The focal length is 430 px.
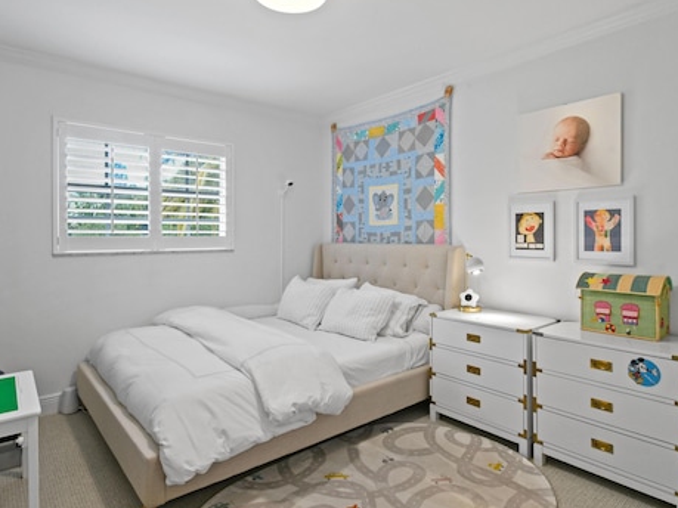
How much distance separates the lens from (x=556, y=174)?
2810mm

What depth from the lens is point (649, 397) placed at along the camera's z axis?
204 cm

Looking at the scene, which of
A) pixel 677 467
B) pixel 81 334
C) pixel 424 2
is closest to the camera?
pixel 677 467

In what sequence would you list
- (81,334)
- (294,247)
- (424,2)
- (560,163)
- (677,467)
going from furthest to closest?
(294,247), (81,334), (560,163), (424,2), (677,467)

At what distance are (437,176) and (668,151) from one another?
1556 mm

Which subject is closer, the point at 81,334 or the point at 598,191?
the point at 598,191

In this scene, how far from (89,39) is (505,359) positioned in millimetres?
3279

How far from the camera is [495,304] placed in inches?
126

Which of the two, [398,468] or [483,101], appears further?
[483,101]

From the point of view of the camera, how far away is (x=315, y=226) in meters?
4.61

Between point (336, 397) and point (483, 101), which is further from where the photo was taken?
point (483, 101)

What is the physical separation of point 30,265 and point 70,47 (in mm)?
1512

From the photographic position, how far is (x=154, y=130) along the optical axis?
140 inches

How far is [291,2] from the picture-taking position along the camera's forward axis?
79.7 inches

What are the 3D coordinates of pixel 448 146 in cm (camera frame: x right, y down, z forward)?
(88, -86, 345)

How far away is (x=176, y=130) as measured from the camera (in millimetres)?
3666

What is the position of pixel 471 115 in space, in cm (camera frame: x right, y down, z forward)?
(102, -106, 329)

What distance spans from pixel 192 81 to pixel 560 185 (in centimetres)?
288

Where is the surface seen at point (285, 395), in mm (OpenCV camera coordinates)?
(-272, 723, 2241)

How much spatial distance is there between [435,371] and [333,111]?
9.07ft

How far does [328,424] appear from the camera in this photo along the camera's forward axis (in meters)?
2.51

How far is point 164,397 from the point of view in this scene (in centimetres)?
200

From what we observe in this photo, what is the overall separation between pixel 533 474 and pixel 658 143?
194 cm
